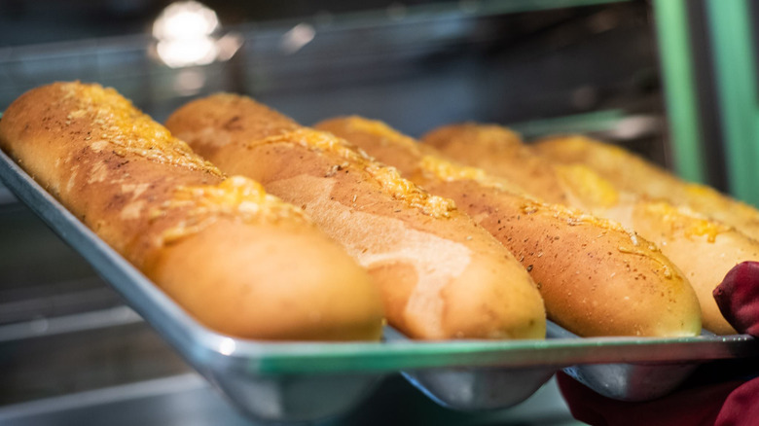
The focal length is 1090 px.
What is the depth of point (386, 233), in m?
0.48
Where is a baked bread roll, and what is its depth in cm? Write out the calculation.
Pixel: (551, 245)
Edges: (329, 120), (697, 333)
Size in pixels = sqrt((697 - 329)^2 + (333 - 120)^2) = 425 px
Actual size: about 20.0 cm
Depth = focal length * actual size / size in pixels = 1090 * 20.0 / 425 = 51.3 cm
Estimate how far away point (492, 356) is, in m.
0.40
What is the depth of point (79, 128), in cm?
52.4
